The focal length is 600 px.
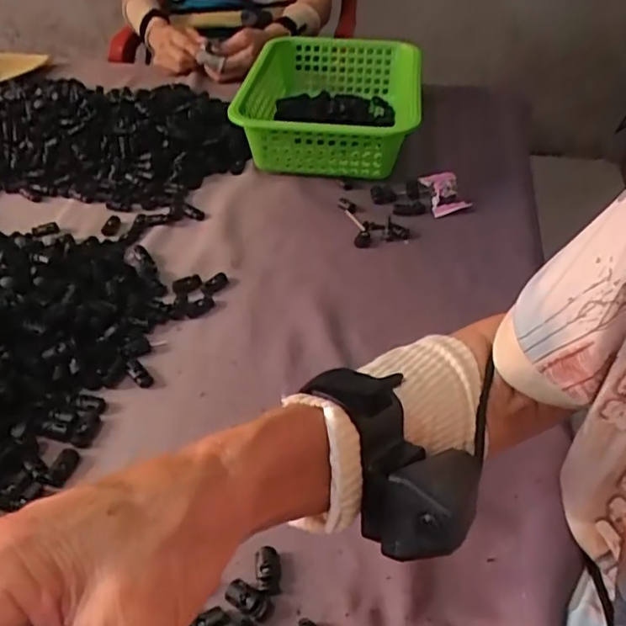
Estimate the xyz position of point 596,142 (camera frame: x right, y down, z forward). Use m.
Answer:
(0.809, -0.487, 1.714)

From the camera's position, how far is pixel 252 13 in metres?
1.07

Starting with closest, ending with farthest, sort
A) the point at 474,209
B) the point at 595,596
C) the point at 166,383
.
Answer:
the point at 595,596, the point at 166,383, the point at 474,209

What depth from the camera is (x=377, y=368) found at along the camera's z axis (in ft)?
1.01

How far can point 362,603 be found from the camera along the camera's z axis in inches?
14.34

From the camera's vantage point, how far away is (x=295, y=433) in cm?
23.7

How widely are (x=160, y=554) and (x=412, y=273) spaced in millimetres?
480

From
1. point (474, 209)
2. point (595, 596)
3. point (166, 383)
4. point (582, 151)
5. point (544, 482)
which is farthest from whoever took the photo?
point (582, 151)

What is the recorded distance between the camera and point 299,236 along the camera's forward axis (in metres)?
0.65

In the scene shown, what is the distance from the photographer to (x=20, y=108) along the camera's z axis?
2.469 feet

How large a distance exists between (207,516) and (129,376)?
1.079ft

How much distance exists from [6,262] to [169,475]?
0.42m

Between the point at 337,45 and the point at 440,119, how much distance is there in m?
0.20

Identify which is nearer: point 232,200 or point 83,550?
point 83,550

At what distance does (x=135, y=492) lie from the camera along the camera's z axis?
0.600 ft

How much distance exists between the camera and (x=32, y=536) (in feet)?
0.53

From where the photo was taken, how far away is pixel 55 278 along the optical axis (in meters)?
0.53

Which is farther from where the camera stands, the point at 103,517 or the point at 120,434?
the point at 120,434

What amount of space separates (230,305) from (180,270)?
77 mm

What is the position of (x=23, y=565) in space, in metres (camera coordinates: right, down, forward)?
(-0.075, 0.066, 0.156)

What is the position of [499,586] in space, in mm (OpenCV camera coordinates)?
(115, 169, 370)

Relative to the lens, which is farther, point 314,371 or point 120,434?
point 314,371

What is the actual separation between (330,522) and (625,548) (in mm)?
152
